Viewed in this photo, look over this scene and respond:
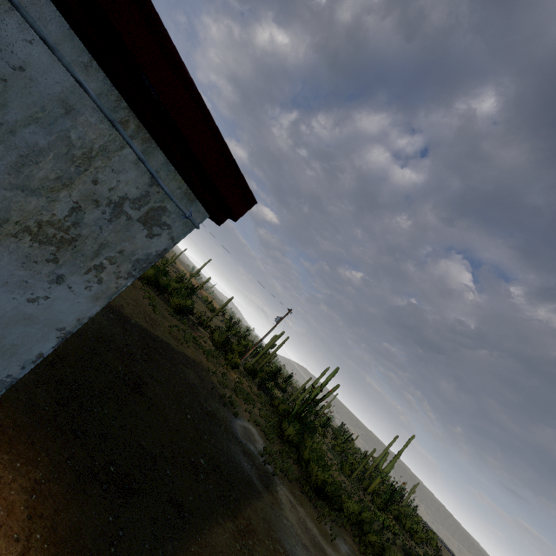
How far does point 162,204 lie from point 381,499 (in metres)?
45.3

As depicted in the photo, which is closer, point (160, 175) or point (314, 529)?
point (160, 175)

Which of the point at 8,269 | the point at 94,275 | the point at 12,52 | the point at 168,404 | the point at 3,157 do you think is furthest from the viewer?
the point at 168,404

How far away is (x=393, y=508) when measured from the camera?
137 ft

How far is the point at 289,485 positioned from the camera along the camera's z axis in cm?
1471

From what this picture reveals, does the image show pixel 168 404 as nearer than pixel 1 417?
No

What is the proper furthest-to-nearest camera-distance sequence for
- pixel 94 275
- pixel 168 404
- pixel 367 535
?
pixel 367 535 → pixel 168 404 → pixel 94 275

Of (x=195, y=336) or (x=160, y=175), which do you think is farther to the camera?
(x=195, y=336)

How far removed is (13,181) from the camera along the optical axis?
1.01 metres

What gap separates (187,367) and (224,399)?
3346 millimetres

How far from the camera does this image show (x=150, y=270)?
73.2ft

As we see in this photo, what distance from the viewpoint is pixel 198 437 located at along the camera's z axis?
32.9 feet

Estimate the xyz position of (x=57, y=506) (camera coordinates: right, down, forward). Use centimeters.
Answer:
(-332, 345, 420)

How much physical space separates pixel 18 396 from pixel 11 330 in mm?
5492

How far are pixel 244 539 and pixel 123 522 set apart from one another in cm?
429

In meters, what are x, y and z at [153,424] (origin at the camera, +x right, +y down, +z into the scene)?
(-3.65, 4.29, 8.15)

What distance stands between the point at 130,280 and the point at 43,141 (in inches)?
27.2

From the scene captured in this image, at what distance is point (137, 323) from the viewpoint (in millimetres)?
14148

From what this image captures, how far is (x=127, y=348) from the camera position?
10.6 m

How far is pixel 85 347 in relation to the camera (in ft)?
26.9

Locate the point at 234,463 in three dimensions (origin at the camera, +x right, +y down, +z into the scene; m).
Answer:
(-1.69, 7.27, 10.90)

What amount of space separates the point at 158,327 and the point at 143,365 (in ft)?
22.5

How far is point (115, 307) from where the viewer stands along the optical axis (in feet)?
42.1
